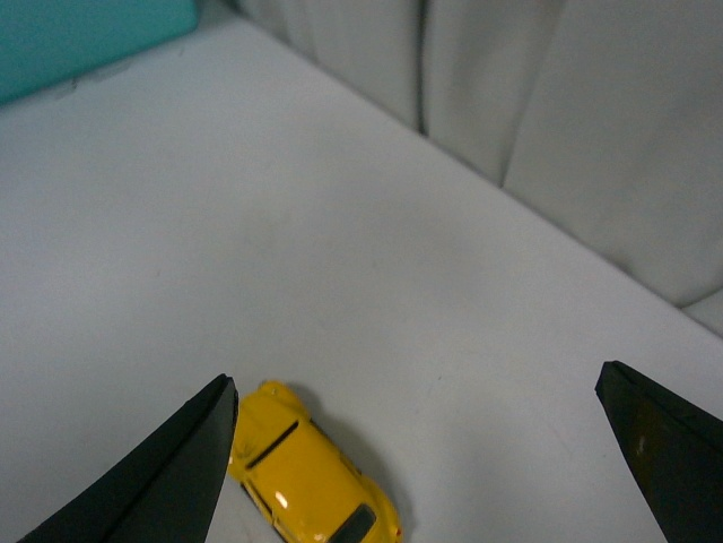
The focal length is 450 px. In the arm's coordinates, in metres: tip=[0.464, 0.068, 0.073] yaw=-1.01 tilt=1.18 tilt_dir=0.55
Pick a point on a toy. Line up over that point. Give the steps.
Toy: at (311, 475)
Spot straight below the gripper: (369, 493)
Offset right in the picture ≈ -0.025 m
Offset up in the picture ≈ 0.005 m
Picture right, in the arm's axes = (cos(yaw), sin(yaw)) = (cos(-1.01), sin(-1.01)) = (0.532, -0.847)
Picture up, in the arm's axes = (-sin(yaw), cos(yaw)) = (0.847, 0.532)
Move = offset right × picture right + offset up × picture up = -0.025 × (0.532, -0.847) + 0.005 × (0.847, 0.532) = (-0.009, 0.024) m
Goal = tip + move = (0.464, 0.068) + (-0.009, 0.024) = (0.455, 0.092) m
Length of the move = √((-0.009)² + 0.024²) = 0.026 m
Lined up already (within 0.02 m)? 0.026 ≥ 0.02, so no
